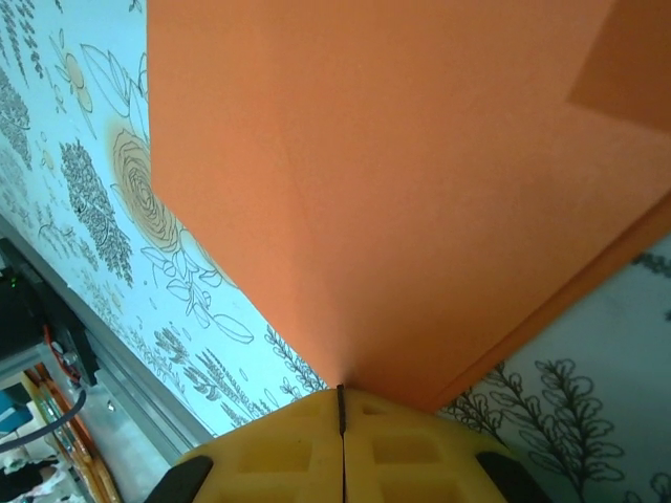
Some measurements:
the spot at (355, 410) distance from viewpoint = 7.7 cm
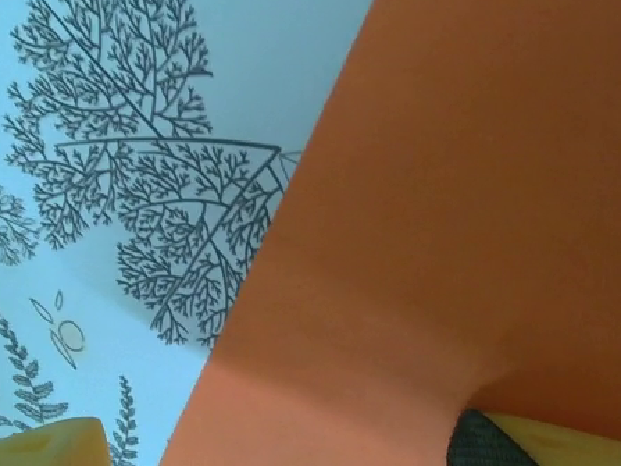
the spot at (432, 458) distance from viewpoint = 9.6 cm
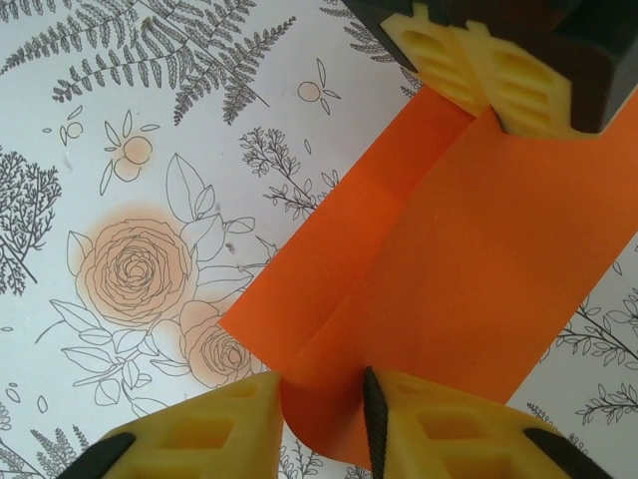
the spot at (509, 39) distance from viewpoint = 5.5 cm
